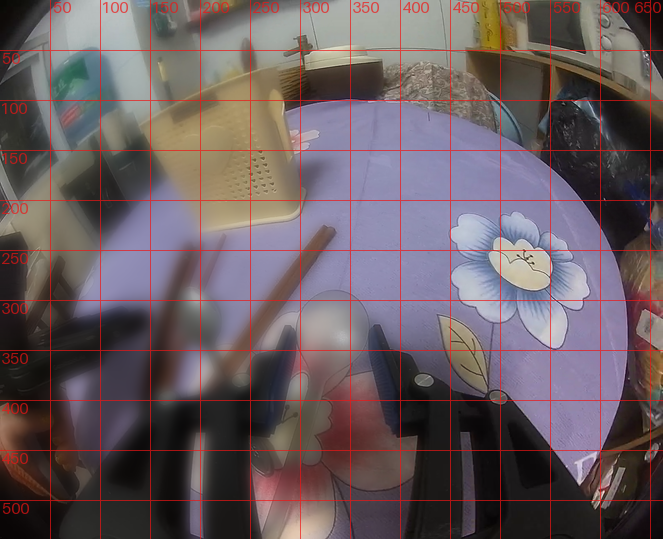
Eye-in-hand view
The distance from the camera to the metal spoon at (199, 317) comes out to 18 cm.
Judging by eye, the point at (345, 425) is 12 cm from the camera.
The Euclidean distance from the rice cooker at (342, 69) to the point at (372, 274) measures 66 cm.
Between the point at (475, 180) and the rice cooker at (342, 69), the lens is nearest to the point at (475, 180).
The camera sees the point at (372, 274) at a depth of 19 cm.
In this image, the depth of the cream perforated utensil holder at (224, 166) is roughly 21 cm.
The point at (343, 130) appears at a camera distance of 42 cm.
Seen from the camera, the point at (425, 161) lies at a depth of 30 cm.
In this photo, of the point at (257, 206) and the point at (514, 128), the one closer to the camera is the point at (257, 206).
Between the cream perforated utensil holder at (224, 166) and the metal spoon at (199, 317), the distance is 14 cm.
